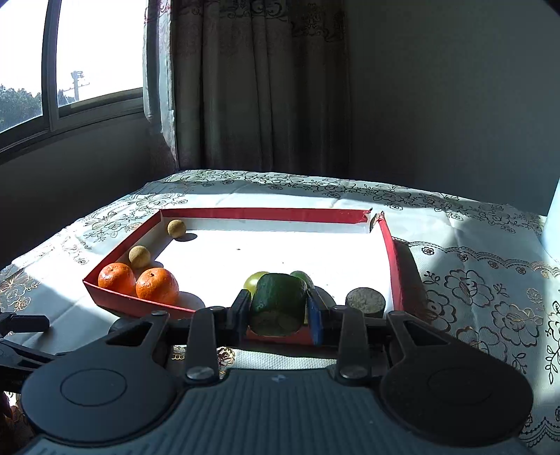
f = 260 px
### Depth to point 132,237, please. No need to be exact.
31cm

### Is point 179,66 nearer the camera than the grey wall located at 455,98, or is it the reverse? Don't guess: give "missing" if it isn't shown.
Point 179,66

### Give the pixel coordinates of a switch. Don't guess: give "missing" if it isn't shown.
missing

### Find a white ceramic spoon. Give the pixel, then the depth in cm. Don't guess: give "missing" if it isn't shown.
missing

